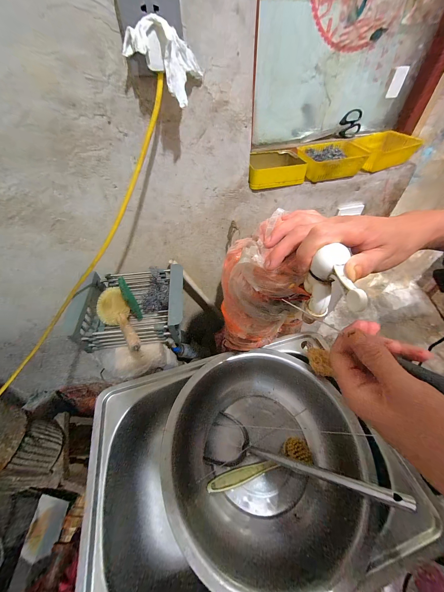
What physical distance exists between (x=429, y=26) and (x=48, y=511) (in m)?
1.696

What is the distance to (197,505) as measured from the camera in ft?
1.169

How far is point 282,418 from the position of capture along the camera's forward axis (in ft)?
1.581

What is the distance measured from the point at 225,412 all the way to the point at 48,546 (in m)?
0.733

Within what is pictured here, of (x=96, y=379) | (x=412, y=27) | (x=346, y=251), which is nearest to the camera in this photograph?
(x=346, y=251)

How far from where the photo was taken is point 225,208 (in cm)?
53.7

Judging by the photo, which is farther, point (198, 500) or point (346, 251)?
point (198, 500)

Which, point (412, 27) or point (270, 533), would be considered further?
point (412, 27)

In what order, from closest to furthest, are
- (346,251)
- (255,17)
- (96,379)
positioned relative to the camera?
(346,251) < (255,17) < (96,379)

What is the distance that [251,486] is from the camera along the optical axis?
404 mm

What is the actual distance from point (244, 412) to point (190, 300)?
0.415 meters

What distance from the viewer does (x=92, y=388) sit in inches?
39.03

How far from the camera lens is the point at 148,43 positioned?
29.7cm

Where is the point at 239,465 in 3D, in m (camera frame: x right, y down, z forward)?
(0.035, 0.346, 0.421)

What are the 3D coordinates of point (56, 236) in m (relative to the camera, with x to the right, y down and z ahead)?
(-0.392, -0.142, 0.488)

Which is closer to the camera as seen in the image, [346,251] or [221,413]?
[346,251]

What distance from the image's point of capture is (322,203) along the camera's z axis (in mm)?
592

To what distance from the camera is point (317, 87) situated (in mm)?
525

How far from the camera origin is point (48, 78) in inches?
12.77

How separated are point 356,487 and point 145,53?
28.61 inches

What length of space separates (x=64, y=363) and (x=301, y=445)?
0.917 metres

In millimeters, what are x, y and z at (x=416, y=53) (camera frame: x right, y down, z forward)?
(487, -607, 516)

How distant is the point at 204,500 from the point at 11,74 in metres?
0.766
